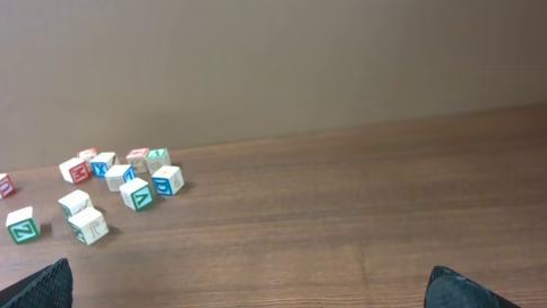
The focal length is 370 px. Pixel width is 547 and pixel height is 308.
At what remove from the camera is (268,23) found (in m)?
0.558

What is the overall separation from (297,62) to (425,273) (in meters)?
0.369

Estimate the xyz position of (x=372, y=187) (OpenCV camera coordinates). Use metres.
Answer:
(0.121, 0.041, 0.464)

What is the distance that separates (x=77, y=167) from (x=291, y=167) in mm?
343

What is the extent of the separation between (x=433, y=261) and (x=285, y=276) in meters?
0.135

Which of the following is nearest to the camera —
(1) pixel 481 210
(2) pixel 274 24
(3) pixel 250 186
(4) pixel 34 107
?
(1) pixel 481 210

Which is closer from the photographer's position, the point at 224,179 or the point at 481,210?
the point at 481,210

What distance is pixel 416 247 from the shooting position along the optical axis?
36.3 cm

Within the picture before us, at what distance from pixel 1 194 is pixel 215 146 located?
0.356 m

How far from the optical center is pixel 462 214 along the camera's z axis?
39.8cm

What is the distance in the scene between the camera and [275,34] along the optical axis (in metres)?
0.567

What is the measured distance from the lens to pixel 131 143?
0.644m

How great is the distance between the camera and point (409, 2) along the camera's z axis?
21.71 inches

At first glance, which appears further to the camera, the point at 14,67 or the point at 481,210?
the point at 14,67

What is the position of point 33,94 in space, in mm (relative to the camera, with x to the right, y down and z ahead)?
(-413, -102, 599)

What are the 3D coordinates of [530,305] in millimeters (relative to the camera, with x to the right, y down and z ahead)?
(196, 116, 294)

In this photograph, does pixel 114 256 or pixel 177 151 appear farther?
pixel 177 151

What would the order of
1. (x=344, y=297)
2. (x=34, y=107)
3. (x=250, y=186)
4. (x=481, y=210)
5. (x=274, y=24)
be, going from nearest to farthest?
(x=344, y=297) < (x=481, y=210) < (x=250, y=186) < (x=274, y=24) < (x=34, y=107)

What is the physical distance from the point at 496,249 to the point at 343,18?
37.2 cm

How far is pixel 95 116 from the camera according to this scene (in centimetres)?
62.0

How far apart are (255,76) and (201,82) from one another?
9.0cm

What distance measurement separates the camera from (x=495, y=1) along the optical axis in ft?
1.818

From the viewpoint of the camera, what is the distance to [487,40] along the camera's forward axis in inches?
22.75
